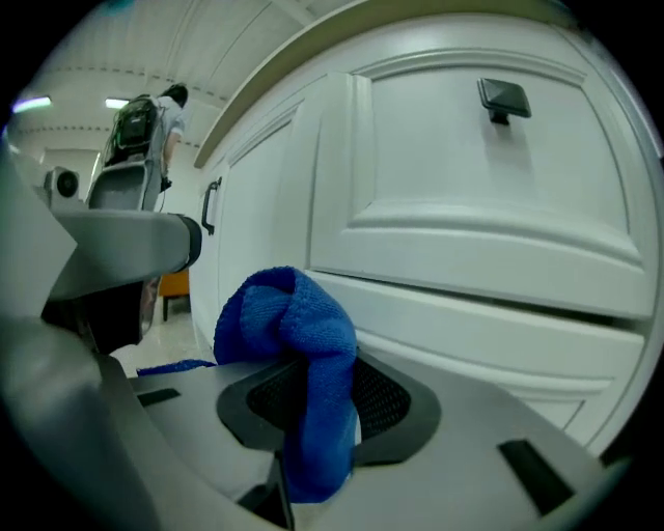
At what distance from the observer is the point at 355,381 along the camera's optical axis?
84 millimetres

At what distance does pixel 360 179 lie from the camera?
99mm

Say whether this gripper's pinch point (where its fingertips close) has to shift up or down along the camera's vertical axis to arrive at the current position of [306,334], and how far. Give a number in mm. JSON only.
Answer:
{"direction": "up", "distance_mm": 22}

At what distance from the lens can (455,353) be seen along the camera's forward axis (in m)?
0.067

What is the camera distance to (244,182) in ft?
0.693

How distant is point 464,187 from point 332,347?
116 millimetres

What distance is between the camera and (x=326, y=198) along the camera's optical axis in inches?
4.51

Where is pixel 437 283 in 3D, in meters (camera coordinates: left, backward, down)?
(-0.057, -0.075, 0.007)

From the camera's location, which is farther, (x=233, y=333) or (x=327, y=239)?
(x=327, y=239)

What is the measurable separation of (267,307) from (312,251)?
0.204 ft

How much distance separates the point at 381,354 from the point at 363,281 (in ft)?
0.164

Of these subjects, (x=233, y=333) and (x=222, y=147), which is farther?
(x=222, y=147)

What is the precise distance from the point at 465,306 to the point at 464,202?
0.056m

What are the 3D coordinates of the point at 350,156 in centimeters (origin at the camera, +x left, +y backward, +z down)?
(-1.4, -10.1, -8.5)

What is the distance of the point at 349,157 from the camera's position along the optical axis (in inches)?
3.99

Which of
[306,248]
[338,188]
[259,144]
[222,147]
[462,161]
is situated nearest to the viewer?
[462,161]

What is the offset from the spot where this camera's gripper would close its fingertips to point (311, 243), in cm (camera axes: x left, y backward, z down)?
(0.9, -1.8, -7.5)

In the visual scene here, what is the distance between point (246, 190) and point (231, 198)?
0.199 feet

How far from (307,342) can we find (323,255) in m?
0.065

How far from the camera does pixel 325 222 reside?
4.56 inches

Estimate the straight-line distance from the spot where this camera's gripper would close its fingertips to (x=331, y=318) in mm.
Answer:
36

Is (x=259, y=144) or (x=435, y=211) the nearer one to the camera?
(x=435, y=211)

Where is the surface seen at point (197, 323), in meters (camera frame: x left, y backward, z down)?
(0.506, -0.470, 0.197)

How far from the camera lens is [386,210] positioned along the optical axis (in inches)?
3.58

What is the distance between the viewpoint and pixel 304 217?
13.0 centimetres

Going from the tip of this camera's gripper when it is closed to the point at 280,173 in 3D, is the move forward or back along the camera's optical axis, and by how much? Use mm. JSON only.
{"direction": "forward", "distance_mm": 48}

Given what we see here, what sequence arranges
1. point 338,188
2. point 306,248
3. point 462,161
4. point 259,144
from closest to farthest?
point 462,161
point 338,188
point 306,248
point 259,144
